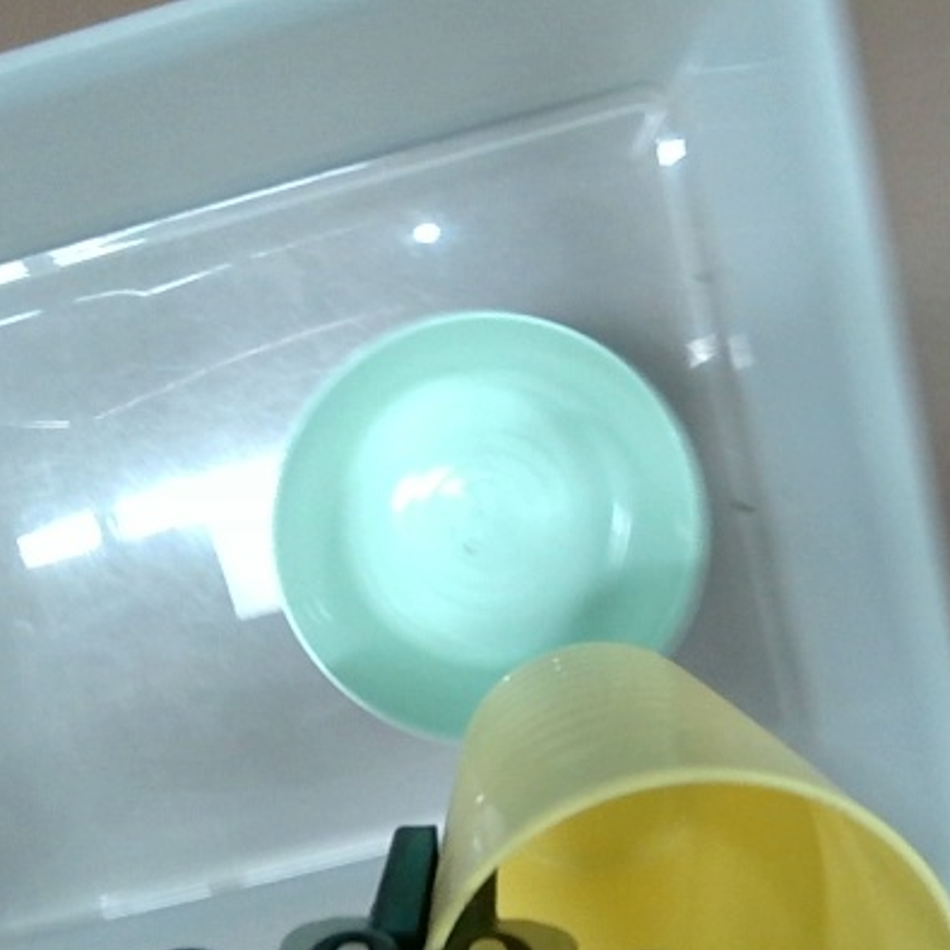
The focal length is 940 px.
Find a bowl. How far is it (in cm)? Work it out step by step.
Position in the image: (489, 520)
Endpoints: (280, 595), (680, 431)
Size in the image = √((680 - 280)² + (595 - 431)²) = 432 px
Actual size ≈ 13.9 cm
Distance from the camera = focal length × actual size / size in the image = 940 × 13.9 / 432 = 30.2 cm
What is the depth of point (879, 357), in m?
0.206
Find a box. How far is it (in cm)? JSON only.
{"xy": [879, 460], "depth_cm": 21.2}
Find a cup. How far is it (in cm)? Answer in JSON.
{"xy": [686, 903], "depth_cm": 19.8}
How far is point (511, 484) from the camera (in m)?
0.307
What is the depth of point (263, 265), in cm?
29.9
